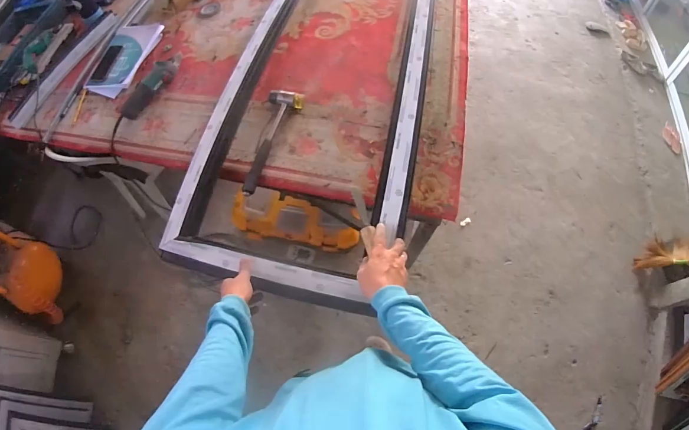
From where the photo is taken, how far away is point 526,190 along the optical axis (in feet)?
5.150

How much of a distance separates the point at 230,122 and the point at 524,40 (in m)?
2.031

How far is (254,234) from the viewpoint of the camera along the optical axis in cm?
138.9

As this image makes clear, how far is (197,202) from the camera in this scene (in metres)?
0.765

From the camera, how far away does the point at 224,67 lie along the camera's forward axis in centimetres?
95.4

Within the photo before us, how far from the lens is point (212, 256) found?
0.706 m

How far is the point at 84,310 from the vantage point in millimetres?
1339

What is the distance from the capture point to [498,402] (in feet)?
1.146

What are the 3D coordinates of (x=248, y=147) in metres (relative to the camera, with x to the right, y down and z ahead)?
(-0.230, -0.161, 0.843)

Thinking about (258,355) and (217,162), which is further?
(258,355)

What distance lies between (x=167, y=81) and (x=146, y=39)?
0.258 metres

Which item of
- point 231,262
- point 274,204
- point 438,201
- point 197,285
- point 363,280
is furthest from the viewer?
point 197,285

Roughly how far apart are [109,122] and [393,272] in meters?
0.894

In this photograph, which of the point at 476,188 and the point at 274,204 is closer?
the point at 274,204

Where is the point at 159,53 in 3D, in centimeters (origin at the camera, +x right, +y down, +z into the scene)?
(-56.1, -48.7, 91.3)

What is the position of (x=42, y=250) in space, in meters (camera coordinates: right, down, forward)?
(-1.325, 0.170, 1.176)

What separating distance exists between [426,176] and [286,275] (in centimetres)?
38.0

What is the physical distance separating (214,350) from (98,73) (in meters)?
1.048

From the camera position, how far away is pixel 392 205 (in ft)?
2.405

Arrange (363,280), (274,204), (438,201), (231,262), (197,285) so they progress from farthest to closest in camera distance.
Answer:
(197,285) → (274,204) → (438,201) → (231,262) → (363,280)

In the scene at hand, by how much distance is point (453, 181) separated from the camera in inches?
31.25

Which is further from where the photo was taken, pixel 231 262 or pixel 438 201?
pixel 438 201

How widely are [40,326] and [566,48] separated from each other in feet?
11.165
